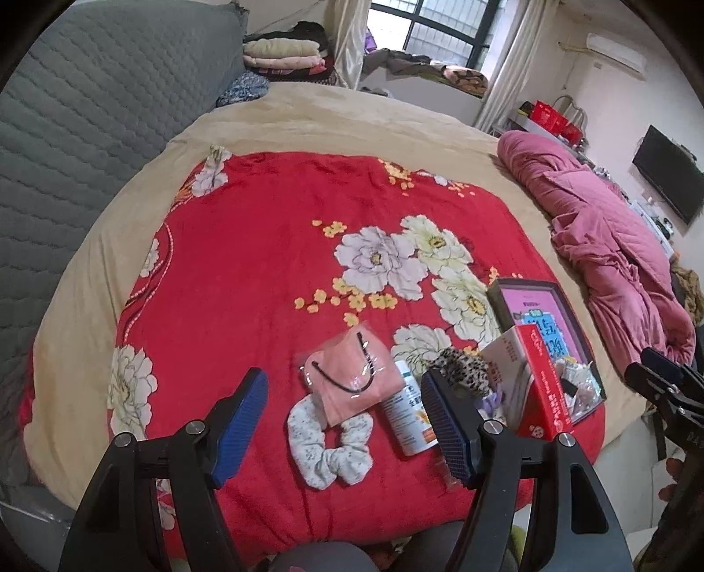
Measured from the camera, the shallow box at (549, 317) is 465 millimetres away.
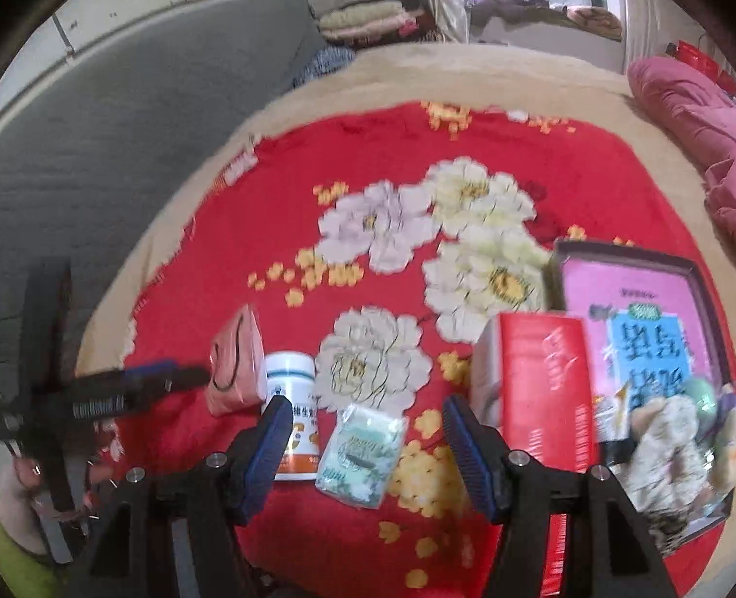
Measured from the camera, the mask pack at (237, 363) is 242 millimetres away.
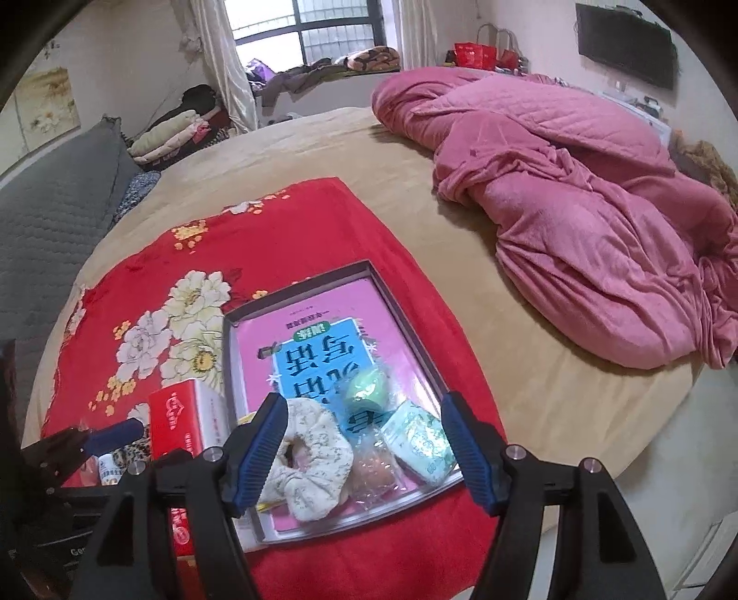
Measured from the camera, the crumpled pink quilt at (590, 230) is 264 millimetres away.
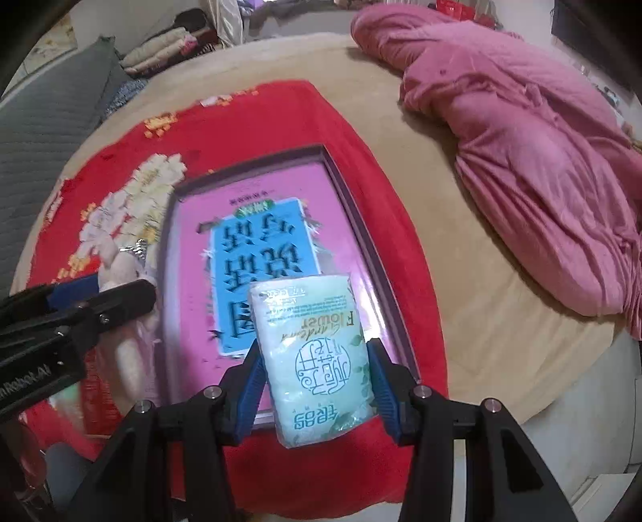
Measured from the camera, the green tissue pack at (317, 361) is 99 millimetres away.
